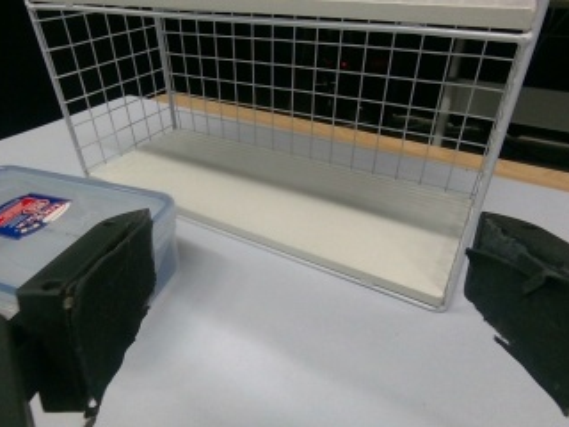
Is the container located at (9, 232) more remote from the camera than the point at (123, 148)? nope
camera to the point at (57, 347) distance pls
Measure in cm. approximately 6.4 centimetres
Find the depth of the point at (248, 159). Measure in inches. approximately 18.2 inches
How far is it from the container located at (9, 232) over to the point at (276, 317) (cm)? approximately 19.8 centimetres
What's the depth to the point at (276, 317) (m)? approximately 0.283 metres
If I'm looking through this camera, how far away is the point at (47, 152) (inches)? approximately 20.2 inches
